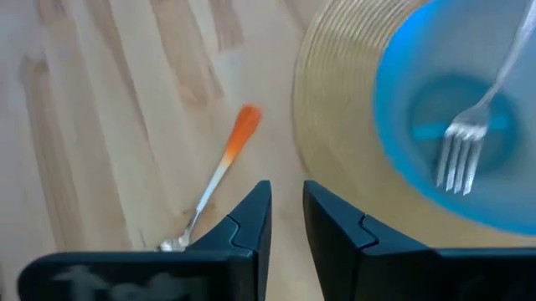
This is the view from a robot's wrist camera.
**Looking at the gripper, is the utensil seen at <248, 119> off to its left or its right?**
left

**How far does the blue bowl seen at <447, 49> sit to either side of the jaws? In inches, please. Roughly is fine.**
right 6in

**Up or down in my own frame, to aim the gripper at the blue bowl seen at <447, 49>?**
up

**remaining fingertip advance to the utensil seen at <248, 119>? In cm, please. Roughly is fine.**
16cm

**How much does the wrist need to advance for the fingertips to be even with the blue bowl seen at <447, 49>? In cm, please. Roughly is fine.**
15cm

